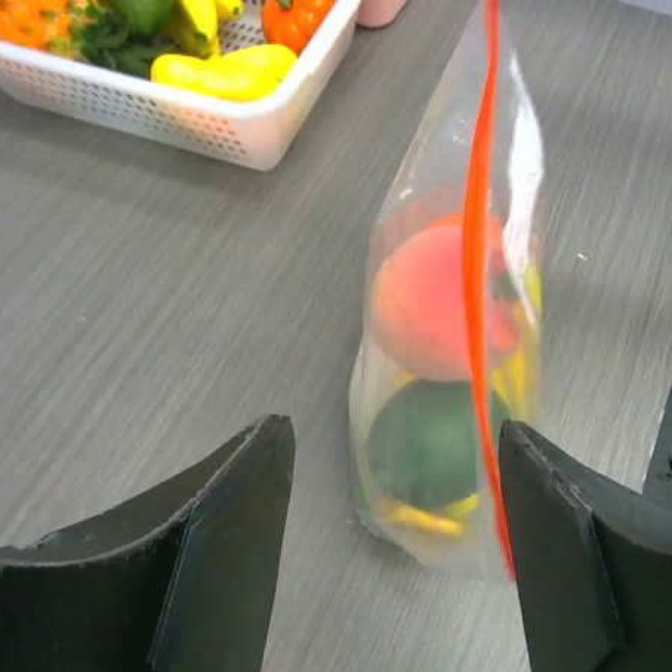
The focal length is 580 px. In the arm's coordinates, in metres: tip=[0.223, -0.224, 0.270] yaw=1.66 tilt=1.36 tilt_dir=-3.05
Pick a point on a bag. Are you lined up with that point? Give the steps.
Bag: at (443, 403)
Spot straight below the gripper: (405, 570)
Gap right in the picture ≈ 0.019 m
Gap up in the picture ≈ 0.054 m
Picture right, in the arm's axes = (cos(yaw), sin(yaw)) = (cos(1.66), sin(1.66)) = (-0.089, 0.996)
Picture up, in the arm's axes = (-sin(yaw), cos(yaw)) = (-0.996, -0.089)
Move = gap right × picture right + gap up × picture up = 0.019 × (-0.089, 0.996) + 0.054 × (-0.996, -0.089) = (-0.055, 0.014) m
New position = tip + move = (0.223, -0.224) + (-0.055, 0.014) = (0.168, -0.210) m
Length of the move = √((-0.055)² + 0.014²) = 0.057 m
Lined up (within 0.02 m)? 0.057 ≥ 0.02, so no
